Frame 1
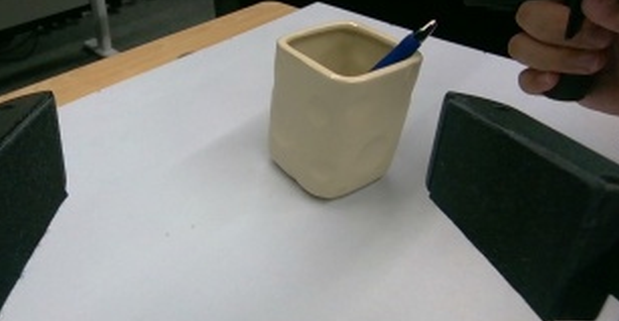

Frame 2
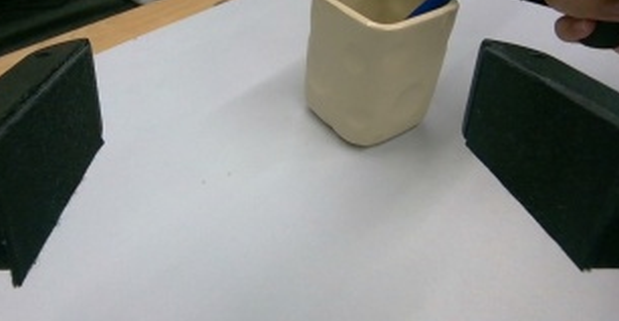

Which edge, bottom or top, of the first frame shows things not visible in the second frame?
top
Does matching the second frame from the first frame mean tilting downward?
yes
